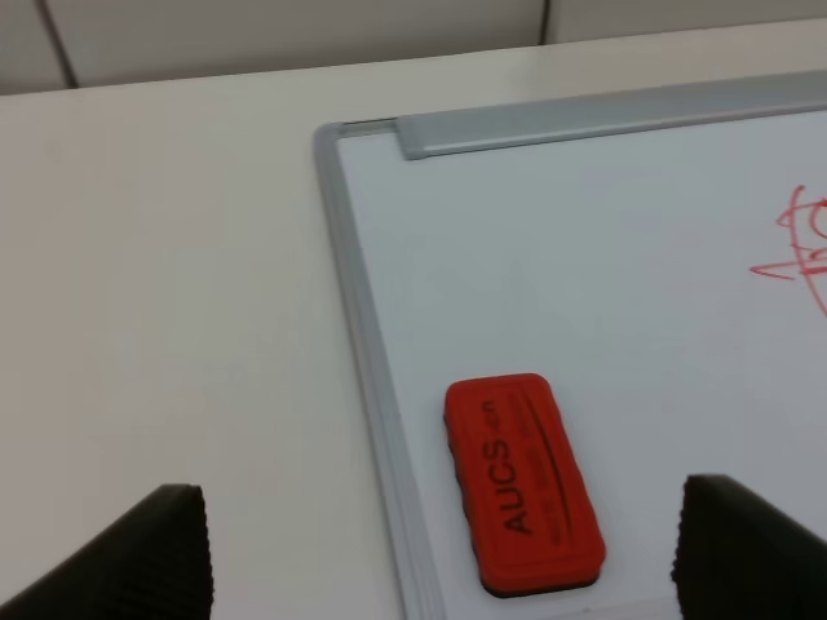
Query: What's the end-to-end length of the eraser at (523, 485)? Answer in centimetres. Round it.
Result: 11 centimetres
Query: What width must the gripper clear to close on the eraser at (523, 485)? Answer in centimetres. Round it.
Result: 6 centimetres
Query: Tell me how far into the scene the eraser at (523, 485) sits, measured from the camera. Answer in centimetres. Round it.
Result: 38 centimetres
